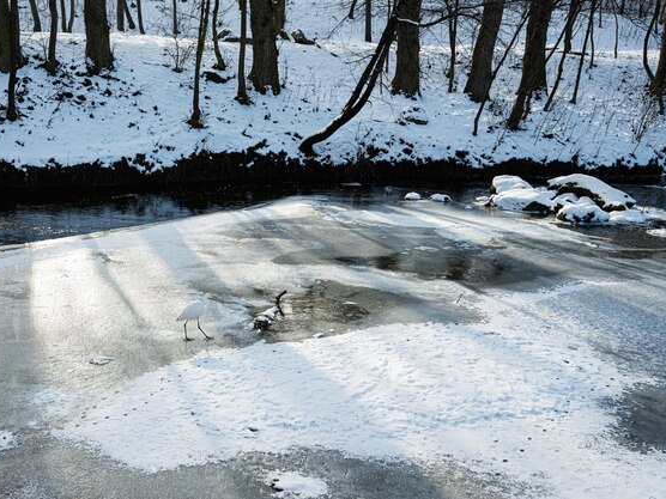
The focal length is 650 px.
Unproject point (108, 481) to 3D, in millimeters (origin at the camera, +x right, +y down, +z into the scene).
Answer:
(-1404, 1452, 4051)

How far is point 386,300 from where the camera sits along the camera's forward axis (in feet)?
24.8

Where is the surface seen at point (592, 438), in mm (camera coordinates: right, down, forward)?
(1872, 1367, 4739)

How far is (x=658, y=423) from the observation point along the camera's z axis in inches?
197

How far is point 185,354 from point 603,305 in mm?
4868

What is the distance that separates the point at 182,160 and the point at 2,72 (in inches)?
238

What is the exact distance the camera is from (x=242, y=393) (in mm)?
5157

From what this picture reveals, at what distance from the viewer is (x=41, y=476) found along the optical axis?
4056 mm

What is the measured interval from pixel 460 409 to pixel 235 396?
1.75 m

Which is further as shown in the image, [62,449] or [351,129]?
[351,129]

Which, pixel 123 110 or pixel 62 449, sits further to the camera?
pixel 123 110

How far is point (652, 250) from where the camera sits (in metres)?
10.9

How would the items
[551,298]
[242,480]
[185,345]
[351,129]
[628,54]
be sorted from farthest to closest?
[628,54], [351,129], [551,298], [185,345], [242,480]

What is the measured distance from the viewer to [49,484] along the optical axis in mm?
3987

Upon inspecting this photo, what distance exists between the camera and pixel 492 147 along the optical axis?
20.0 metres

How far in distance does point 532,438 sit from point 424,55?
24702 millimetres

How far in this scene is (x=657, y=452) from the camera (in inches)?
181

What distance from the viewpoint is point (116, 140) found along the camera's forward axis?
17080 mm

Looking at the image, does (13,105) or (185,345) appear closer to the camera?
(185,345)

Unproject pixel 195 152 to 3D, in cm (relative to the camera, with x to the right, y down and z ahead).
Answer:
(-366, -259, 1732)

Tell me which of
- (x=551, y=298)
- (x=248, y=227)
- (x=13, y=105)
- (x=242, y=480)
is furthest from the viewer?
(x=13, y=105)

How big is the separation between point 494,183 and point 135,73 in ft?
37.8

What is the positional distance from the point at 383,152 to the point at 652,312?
40.1 feet
